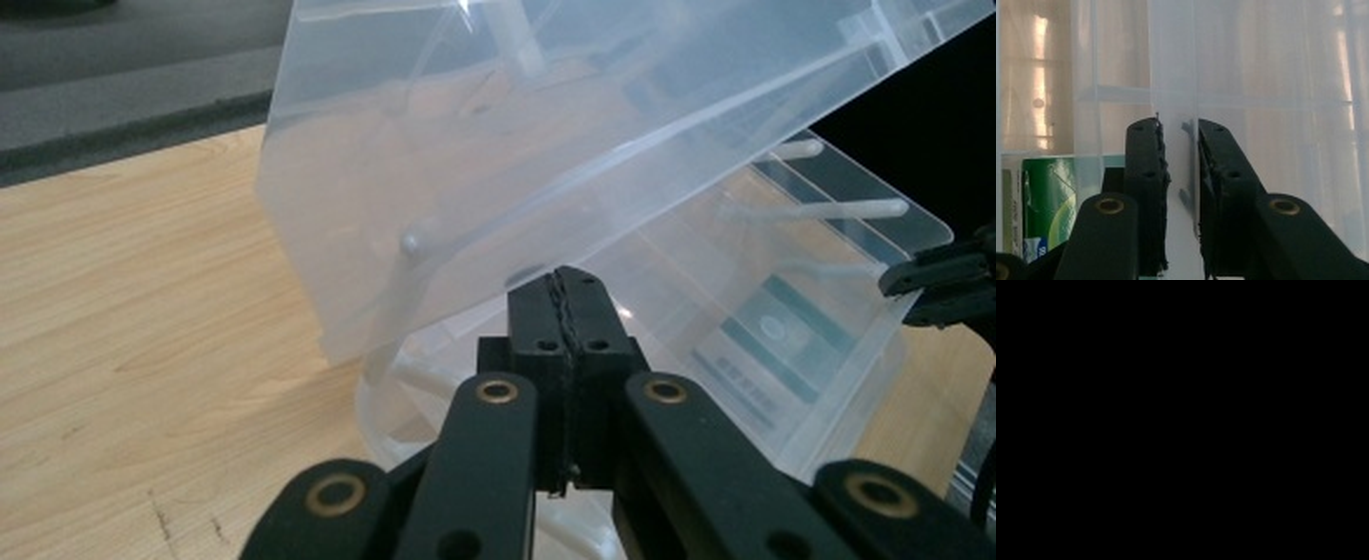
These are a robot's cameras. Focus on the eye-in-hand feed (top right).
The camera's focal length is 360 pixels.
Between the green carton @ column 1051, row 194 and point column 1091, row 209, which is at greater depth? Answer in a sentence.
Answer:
Measured from the camera, the farther of the green carton @ column 1051, row 194 and point column 1091, row 209 is the green carton @ column 1051, row 194.
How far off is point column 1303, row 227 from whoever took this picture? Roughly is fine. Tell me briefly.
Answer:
Point column 1303, row 227 is at a depth of 6 cm.
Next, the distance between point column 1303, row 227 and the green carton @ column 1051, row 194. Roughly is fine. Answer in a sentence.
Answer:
A straight line from point column 1303, row 227 to the green carton @ column 1051, row 194 would be 13 cm long.
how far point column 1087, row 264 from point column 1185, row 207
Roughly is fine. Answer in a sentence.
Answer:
Point column 1087, row 264 and point column 1185, row 207 sit about 4 cm from each other.
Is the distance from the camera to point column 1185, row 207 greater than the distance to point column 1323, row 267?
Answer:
yes
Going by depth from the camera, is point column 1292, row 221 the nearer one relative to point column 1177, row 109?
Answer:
yes
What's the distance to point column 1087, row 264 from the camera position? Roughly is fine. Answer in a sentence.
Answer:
From the lens, point column 1087, row 264 is about 5 cm away.
